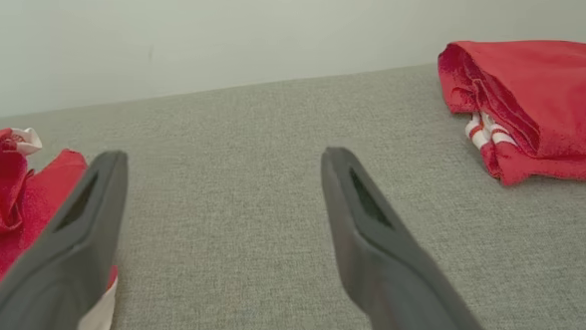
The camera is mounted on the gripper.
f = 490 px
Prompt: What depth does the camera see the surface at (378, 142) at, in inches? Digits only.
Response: 13.7

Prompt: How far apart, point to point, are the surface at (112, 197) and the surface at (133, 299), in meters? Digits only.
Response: 0.165

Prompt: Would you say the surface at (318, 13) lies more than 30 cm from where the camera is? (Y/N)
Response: Y

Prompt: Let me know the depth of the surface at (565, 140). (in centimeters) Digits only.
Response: 29.4

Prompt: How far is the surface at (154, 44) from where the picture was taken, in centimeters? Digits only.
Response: 60.5

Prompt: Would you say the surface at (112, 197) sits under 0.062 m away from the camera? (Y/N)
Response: N

